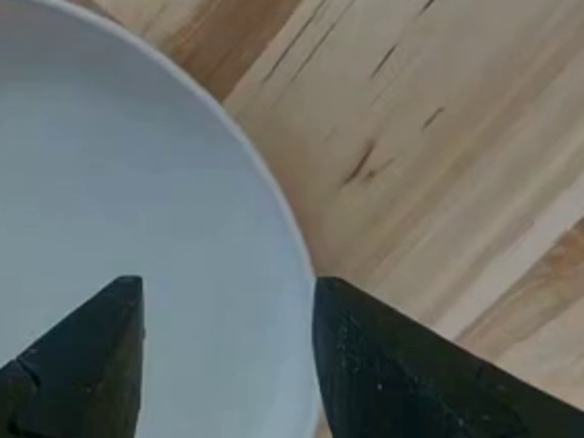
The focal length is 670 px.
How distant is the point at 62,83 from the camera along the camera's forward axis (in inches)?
6.47

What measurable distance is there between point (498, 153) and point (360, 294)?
8.7 centimetres

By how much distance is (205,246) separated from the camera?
179 mm

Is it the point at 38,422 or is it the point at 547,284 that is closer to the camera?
the point at 38,422

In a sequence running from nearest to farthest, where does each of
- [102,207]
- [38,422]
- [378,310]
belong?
[38,422], [378,310], [102,207]

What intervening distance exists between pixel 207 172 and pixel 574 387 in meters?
0.113

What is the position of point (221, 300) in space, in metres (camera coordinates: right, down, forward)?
(-0.020, 0.022, 0.183)

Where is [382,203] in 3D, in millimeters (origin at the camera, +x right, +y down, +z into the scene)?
(22, -4, 177)

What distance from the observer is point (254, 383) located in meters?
0.189

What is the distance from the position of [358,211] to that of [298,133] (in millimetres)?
26

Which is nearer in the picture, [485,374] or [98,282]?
[485,374]

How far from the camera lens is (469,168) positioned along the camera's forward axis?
0.176 meters

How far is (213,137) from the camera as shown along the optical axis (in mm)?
162

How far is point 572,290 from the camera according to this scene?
0.609 ft

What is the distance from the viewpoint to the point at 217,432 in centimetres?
19.5

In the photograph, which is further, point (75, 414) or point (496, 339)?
point (496, 339)

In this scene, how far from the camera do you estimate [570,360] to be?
191 millimetres

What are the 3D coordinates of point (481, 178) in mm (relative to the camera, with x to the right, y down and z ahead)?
(46, -10, 176)

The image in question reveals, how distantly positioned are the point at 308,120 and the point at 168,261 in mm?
53

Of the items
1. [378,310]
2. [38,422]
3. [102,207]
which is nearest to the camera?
[38,422]

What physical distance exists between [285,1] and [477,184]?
0.066m

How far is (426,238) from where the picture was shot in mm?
180

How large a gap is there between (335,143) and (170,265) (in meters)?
0.054
